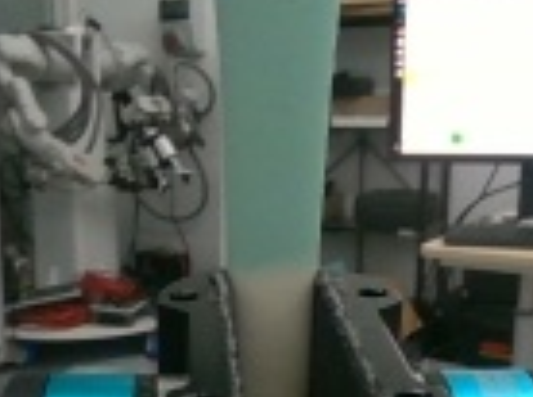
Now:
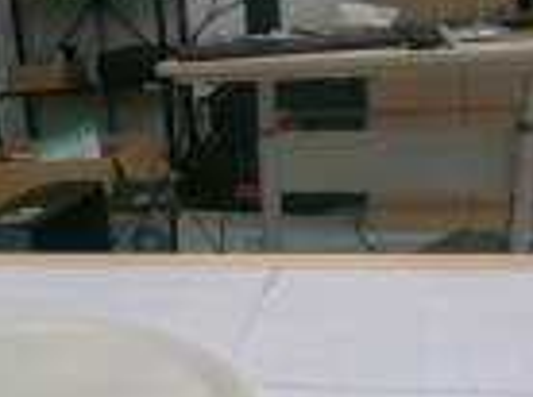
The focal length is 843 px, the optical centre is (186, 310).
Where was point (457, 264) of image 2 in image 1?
out of view
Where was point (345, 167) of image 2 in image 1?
out of view
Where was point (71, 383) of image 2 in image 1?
out of view
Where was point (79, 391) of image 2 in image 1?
out of view
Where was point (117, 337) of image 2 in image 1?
out of view
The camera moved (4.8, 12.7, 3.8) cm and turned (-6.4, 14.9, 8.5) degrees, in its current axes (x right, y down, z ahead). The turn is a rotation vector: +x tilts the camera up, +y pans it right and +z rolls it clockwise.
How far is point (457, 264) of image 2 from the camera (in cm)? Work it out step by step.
Same point in image 1: out of view, so can't triangulate
Estimated depth ≈ 42.3 cm
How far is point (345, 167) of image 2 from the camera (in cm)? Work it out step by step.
Same point in image 1: out of view, so can't triangulate
Estimated depth ≈ 197.8 cm
